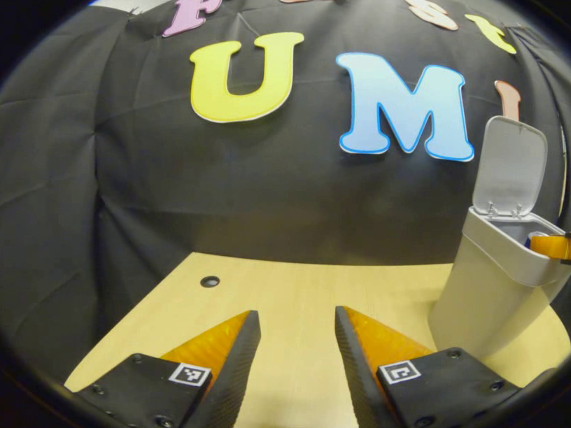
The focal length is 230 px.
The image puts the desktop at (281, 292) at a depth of 58.0 cm.
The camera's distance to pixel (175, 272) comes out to 66.2 cm.
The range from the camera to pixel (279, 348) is 39.1 cm.
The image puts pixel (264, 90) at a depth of 50.5 cm.
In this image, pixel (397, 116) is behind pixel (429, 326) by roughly 7.9 cm.
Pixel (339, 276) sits 64.0 cm from the camera.
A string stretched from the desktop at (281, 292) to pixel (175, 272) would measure 36.5 cm.
